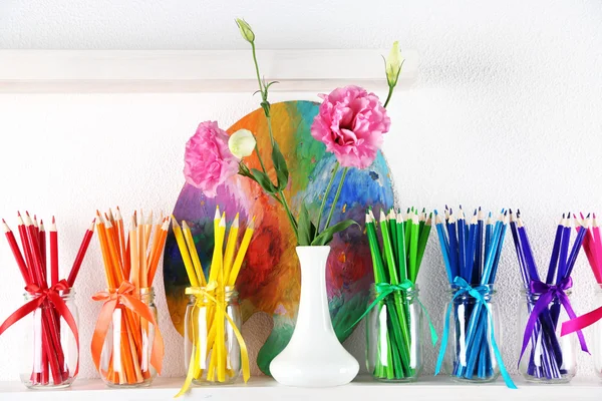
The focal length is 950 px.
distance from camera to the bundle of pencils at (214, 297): 98.1 centimeters
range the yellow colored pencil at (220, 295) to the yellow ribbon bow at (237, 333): 4.4 centimeters
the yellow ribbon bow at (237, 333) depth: 97.0 centimeters
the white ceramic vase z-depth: 96.7 centimeters
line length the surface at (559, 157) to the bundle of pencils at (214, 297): 41.8 centimeters
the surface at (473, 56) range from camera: 108.0 centimeters
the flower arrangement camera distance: 92.6 centimeters
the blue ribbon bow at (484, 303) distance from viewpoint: 97.2 centimeters
